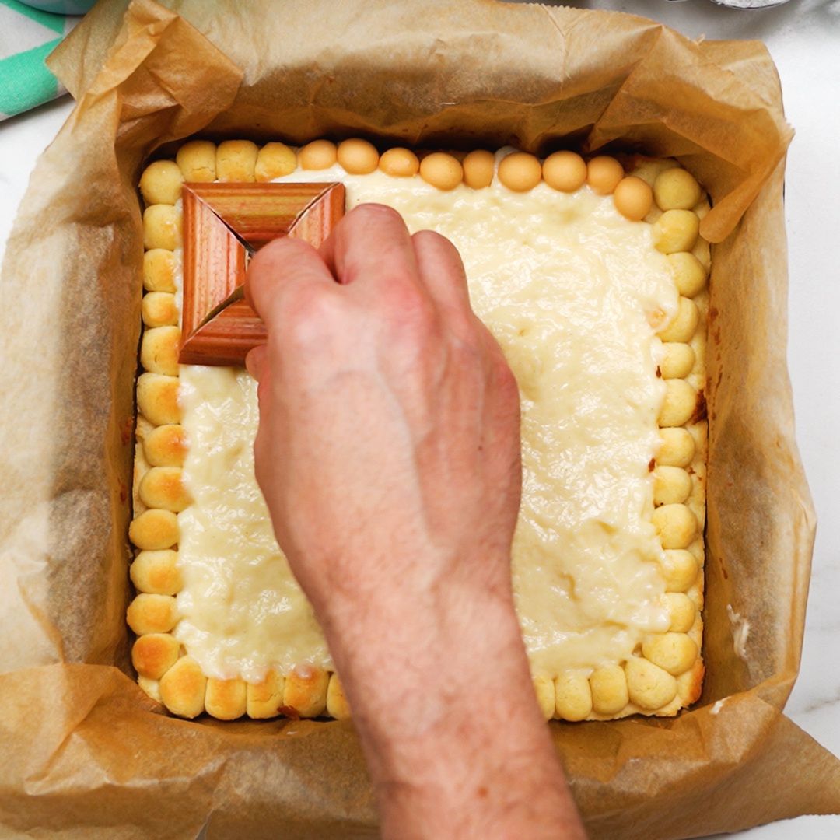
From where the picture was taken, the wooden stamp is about 59.3 cm away.
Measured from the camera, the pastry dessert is 60.6 cm away.
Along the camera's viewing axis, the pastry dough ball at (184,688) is 58.8 cm out.
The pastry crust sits 61.1 cm from the camera.
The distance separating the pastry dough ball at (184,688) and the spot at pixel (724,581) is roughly 21.1 cm.
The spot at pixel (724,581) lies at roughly 60.0 cm from the camera.
